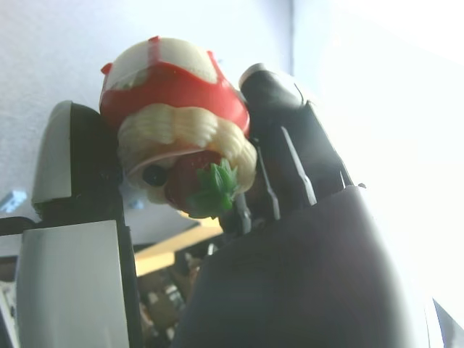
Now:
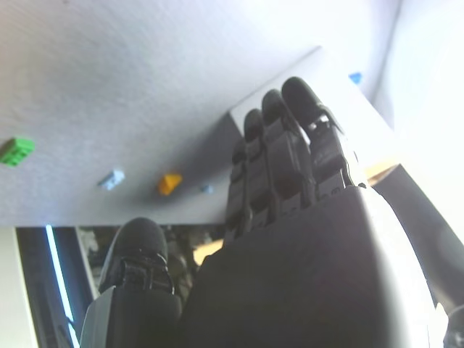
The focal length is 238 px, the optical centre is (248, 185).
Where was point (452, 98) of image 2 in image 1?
[345, 105]
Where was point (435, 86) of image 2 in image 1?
[331, 95]
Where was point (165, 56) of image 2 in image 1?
[50, 68]
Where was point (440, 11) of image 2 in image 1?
[321, 30]
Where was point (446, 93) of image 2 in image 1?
[340, 100]
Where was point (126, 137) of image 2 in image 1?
[20, 153]
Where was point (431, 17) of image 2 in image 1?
[316, 35]
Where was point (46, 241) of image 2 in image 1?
out of view
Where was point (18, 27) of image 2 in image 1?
out of view
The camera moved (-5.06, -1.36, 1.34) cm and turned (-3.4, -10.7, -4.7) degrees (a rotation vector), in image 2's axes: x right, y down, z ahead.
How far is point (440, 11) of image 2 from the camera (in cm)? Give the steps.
Same point in image 1: (321, 30)
Lens distortion: too large to triangulate
Depth ~ 26.6 cm
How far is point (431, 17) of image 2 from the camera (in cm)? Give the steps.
Same point in image 1: (316, 35)
Lens distortion: too large to triangulate
Depth ~ 27.9 cm
